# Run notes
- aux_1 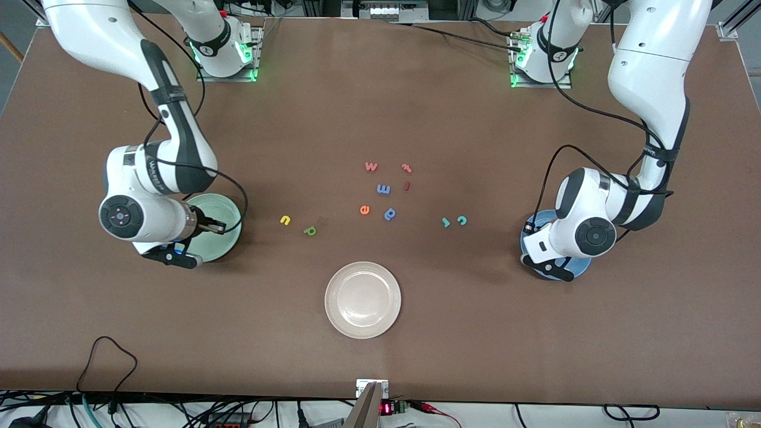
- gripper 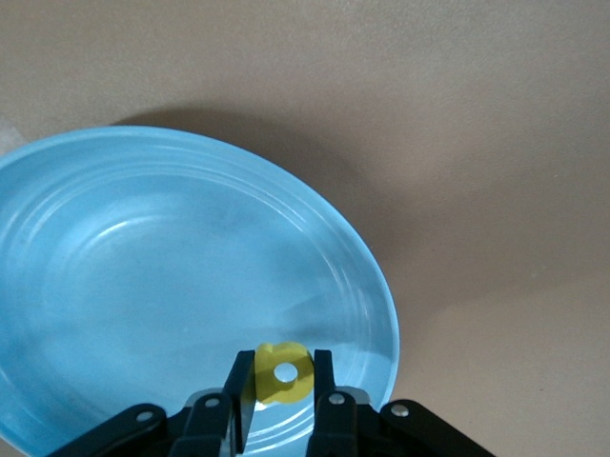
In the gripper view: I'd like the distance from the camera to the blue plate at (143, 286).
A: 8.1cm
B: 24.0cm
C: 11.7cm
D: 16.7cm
D: 16.7cm
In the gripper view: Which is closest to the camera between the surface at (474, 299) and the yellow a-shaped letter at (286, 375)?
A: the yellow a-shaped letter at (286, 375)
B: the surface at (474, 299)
A: the yellow a-shaped letter at (286, 375)
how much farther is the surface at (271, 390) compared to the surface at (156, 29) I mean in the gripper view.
2.1cm
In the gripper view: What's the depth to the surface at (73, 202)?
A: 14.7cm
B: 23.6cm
A: 14.7cm
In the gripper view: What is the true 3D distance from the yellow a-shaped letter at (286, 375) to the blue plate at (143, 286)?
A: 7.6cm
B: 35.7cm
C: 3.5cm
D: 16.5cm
A: 7.6cm
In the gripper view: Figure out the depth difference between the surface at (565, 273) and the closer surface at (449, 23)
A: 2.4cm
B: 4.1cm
B: 4.1cm
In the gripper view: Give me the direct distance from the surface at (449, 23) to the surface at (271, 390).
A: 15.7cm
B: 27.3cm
A: 15.7cm
